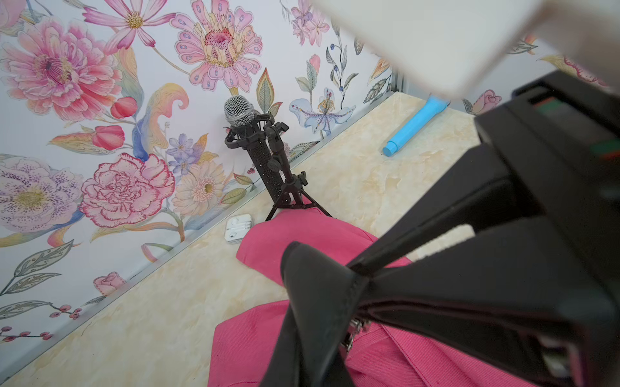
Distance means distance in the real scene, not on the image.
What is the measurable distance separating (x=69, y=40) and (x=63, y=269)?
0.371 metres

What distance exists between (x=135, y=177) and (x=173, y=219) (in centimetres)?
11.8

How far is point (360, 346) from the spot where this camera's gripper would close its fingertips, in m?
0.241

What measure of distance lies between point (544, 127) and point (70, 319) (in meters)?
0.740

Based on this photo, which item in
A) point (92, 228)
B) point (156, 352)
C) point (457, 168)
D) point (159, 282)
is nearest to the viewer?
point (457, 168)

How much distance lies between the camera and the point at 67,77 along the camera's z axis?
0.971ft

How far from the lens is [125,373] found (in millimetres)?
356

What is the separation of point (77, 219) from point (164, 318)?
221 millimetres

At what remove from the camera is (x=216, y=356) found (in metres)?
0.307

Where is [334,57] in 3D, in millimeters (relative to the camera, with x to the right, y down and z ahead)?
(67, -304, 538)

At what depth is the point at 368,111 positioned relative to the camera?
66.7 cm

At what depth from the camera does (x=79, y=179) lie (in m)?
0.353

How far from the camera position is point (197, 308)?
15.56 inches

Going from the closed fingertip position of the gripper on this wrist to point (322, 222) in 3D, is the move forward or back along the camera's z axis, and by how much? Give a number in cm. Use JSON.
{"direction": "forward", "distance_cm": 29.3}

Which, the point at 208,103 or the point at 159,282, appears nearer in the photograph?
the point at 208,103

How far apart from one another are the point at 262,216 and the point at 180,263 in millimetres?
193

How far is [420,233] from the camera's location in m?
0.083

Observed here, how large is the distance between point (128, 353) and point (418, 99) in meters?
0.855

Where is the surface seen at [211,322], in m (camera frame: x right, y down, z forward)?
(-0.164, 0.215, 0.375)

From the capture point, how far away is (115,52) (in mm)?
311

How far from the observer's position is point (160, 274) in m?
0.455

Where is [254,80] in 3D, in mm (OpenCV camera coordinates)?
(-108, -207, 446)

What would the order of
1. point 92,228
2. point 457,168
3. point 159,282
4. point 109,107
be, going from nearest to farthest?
point 457,168 → point 109,107 → point 92,228 → point 159,282

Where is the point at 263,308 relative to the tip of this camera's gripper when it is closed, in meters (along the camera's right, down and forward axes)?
(-0.068, 0.126, 0.248)

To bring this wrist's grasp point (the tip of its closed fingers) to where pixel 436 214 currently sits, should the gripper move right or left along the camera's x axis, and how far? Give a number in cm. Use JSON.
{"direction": "right", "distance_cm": 4.7}

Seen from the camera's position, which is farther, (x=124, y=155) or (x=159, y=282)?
(x=159, y=282)

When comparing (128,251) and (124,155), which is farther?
(128,251)
